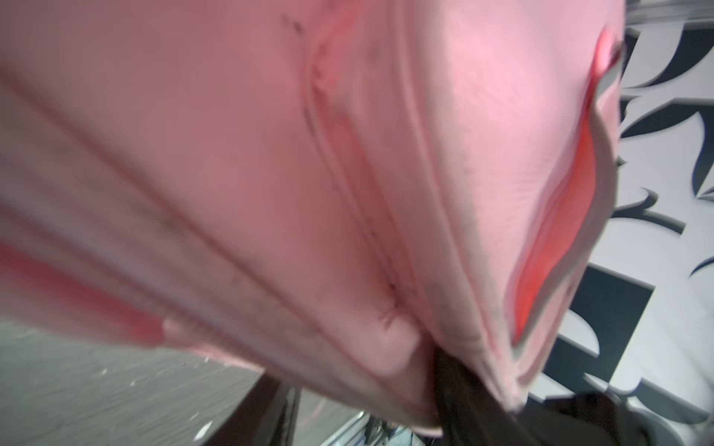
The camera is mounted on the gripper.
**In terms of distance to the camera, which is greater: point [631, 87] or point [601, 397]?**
Point [631, 87].

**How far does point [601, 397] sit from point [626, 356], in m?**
Around 0.561 metres.

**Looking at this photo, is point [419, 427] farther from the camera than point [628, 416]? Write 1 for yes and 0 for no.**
0

